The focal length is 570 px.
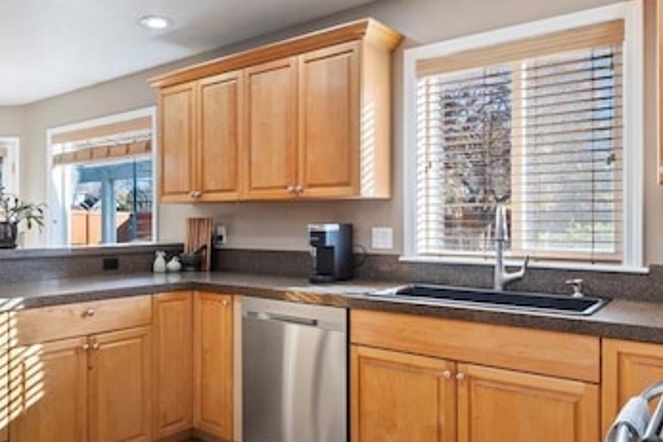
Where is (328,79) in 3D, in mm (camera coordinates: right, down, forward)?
(-34, -730, 3009)

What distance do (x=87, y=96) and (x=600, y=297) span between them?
4.17 meters

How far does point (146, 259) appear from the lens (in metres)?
3.69

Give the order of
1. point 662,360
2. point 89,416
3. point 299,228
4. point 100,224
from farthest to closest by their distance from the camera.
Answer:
point 100,224 > point 299,228 > point 89,416 > point 662,360

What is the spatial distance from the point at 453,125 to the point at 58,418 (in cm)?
237

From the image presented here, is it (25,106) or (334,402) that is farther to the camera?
(25,106)

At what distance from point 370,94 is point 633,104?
109 centimetres

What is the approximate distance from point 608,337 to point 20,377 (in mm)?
2219

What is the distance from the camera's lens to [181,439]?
3.11 meters

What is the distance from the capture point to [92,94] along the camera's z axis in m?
4.76

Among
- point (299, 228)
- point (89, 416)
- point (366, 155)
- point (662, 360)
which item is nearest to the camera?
point (662, 360)

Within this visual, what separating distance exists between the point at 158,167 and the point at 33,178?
2.04 meters

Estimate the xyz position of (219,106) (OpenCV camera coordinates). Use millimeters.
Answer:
(-687, -694, 3397)

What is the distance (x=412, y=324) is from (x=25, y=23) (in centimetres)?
287

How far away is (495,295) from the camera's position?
9.04 feet

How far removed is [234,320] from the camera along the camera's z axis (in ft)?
9.63

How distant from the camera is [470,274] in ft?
9.60

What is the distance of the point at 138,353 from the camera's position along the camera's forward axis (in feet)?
9.07

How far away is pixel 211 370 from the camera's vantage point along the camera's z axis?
3015 mm

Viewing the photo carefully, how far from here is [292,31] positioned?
3.58 meters

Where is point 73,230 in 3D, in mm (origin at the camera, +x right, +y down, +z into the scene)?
(-2432, 89, 5046)

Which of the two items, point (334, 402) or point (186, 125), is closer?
point (334, 402)

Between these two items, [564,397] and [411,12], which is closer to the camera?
[564,397]
